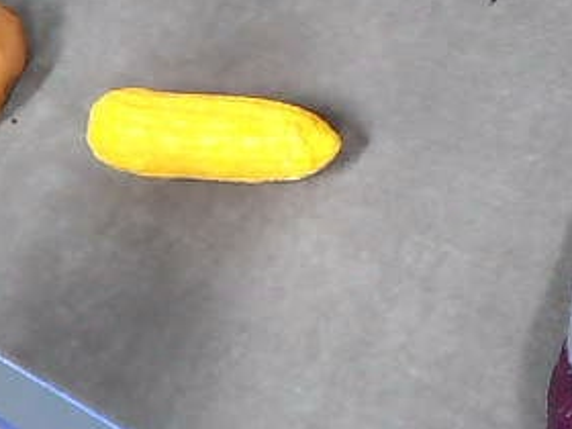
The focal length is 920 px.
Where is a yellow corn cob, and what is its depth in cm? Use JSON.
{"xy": [144, 131], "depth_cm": 44.1}
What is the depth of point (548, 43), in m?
0.42
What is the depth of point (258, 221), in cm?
44.6
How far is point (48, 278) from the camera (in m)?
0.49
